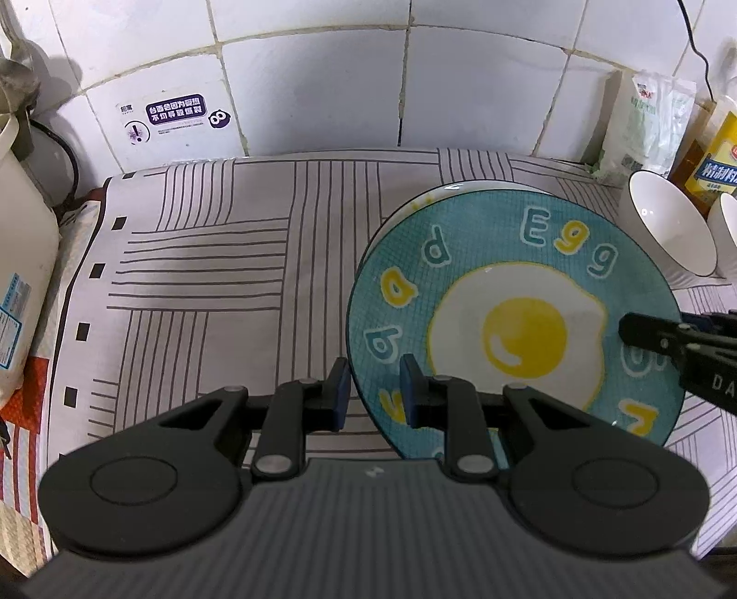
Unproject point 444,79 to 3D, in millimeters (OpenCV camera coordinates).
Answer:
(61, -179, 246)

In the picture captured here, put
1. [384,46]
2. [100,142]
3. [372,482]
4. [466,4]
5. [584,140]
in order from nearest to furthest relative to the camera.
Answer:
[372,482] < [466,4] < [384,46] < [100,142] < [584,140]

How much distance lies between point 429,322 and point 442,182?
0.151 meters

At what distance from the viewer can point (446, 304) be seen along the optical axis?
7.69 inches

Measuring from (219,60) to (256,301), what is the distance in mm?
198

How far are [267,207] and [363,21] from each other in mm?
169

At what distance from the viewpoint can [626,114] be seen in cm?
23.4

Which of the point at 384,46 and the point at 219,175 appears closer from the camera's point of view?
the point at 384,46

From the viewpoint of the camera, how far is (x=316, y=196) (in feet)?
0.899

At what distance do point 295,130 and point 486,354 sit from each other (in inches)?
9.78

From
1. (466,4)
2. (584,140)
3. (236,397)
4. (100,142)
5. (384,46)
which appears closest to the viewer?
(236,397)

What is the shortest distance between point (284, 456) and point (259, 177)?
272 millimetres

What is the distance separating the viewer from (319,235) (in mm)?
256

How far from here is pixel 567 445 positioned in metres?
0.061

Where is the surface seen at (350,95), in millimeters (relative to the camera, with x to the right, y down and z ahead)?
(-18, -167, 257)

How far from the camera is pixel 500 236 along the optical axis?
20.8 centimetres

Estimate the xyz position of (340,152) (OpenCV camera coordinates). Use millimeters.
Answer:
(-29, -130, 301)

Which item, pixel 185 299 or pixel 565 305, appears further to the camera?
pixel 185 299

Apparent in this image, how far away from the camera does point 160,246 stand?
0.813ft

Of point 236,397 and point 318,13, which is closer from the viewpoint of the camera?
point 236,397

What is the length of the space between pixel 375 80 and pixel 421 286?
0.181m

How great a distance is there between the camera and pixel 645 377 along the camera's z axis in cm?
14.7

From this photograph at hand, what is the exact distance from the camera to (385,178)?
286mm
